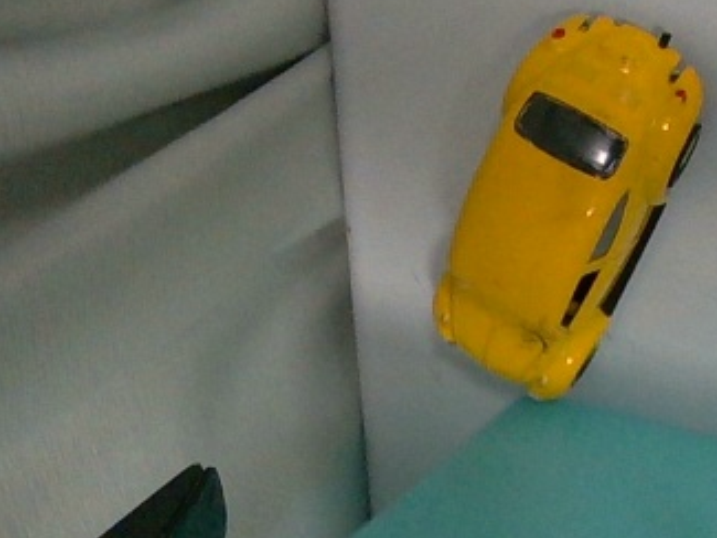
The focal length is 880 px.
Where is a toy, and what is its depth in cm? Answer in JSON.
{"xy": [572, 201], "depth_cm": 20.4}
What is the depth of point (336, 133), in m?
0.28
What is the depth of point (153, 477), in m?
0.24
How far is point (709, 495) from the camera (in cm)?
22.8
